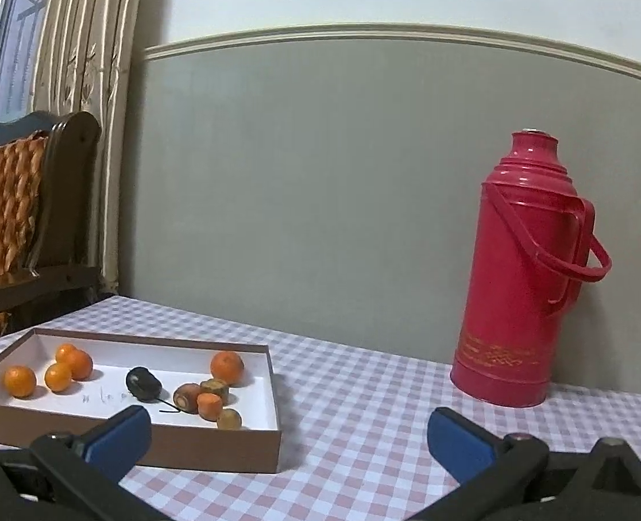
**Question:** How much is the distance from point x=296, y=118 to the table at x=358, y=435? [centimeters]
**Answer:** It's about 54.4 cm.

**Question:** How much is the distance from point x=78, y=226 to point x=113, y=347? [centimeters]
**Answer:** It's about 43.8 cm.

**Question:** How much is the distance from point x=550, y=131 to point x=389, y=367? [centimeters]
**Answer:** It's about 46.2 cm.

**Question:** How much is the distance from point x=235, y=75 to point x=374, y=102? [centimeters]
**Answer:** It's about 27.9 cm.

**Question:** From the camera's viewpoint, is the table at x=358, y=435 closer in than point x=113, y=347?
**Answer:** Yes.

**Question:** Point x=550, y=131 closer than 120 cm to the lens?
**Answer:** Yes.

